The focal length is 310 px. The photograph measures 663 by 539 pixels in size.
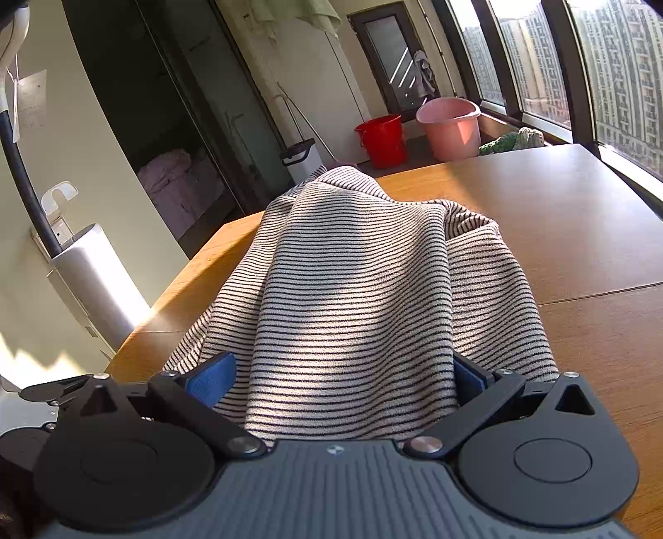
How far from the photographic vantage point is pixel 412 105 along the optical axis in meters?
2.022

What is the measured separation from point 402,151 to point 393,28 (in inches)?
39.67

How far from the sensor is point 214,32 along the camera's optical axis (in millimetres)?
1623

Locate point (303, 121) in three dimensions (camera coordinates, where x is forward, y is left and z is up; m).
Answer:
(2.059, 0.234, 1.200)

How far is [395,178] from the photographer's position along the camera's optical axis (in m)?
0.383

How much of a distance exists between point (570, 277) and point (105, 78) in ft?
6.958

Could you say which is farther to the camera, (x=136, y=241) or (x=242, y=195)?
(x=242, y=195)

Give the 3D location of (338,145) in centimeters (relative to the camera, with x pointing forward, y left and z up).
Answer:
(216.2, -2.5, 103.9)

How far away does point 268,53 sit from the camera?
1.781 metres

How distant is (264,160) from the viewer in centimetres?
212.0

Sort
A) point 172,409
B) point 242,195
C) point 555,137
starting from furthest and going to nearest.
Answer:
point 242,195, point 555,137, point 172,409

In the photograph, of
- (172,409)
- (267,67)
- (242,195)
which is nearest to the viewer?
(172,409)

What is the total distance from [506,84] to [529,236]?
1.706 m

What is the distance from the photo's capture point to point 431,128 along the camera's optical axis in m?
1.621

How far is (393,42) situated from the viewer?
174.6cm

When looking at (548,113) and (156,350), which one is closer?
(156,350)

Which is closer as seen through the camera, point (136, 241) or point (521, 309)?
point (521, 309)

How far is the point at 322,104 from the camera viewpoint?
2012 mm

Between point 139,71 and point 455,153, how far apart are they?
6.558 feet

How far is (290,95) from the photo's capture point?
197.0cm

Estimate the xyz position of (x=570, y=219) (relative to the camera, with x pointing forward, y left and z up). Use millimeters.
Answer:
(197, -193, 53)

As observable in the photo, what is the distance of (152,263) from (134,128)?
1332 mm

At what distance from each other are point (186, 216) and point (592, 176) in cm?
210.6
